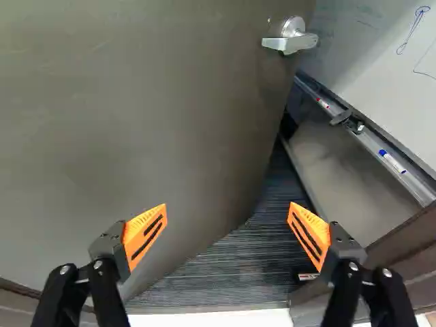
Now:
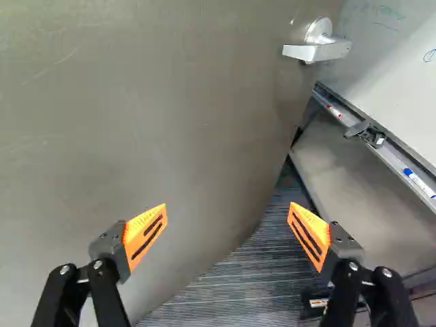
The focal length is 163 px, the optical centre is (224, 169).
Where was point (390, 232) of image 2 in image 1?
[372, 213]
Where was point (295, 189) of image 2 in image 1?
[290, 179]
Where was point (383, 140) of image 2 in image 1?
[363, 127]
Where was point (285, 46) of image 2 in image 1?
[263, 39]
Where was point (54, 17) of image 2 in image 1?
[100, 13]
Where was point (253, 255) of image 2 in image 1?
[248, 237]
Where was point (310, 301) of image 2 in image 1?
[299, 275]
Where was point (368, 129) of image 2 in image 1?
[350, 118]
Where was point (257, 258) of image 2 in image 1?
[252, 240]
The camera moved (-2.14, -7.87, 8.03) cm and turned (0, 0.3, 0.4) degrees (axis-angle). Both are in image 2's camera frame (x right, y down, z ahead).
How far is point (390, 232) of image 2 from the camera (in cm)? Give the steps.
Same point in image 1: (372, 213)
Lens distortion: too large to triangulate
Depth by eye ≈ 75.6 cm
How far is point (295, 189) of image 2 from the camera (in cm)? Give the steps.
Same point in image 1: (290, 179)
Lens distortion: small
Without the rotation = (290, 179) rotated by (0, -0.3, -0.4) degrees = (289, 179)
Disparity in y = 179 - 189 = -10 px
Pixels from centre = 179 - 169 = 10 px
Depth = (focal length * move down - pixels from centre * move ahead) / disparity = (163 * (-7.87) - 10 * 8.03) / (-10) = (-1282.81 - 80.3) / (-10) = -1363.11 / (-10) = 136.3 cm
